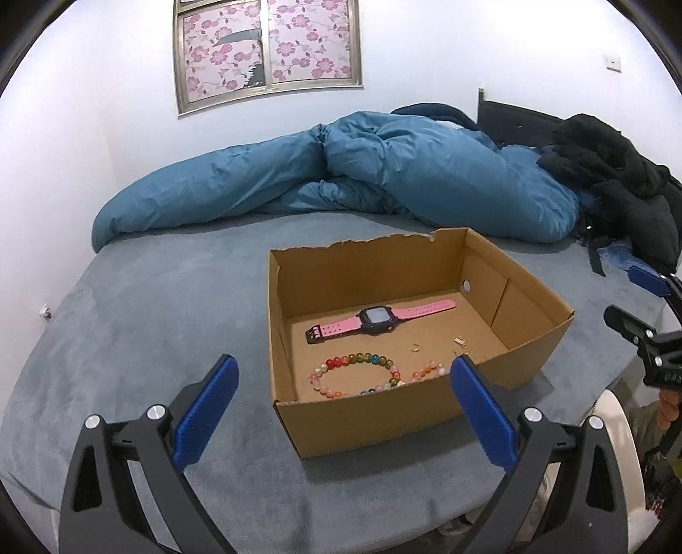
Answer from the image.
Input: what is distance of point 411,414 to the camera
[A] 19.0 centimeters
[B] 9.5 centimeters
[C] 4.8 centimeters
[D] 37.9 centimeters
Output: [A]
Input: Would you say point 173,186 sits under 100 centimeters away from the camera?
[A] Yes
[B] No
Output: [A]
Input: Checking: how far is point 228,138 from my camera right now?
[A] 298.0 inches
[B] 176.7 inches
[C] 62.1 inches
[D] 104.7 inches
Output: [C]
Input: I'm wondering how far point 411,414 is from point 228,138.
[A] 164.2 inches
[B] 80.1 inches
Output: [B]
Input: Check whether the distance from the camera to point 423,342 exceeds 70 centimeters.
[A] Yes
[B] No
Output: [B]
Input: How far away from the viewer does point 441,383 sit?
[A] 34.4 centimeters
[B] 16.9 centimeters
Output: [B]
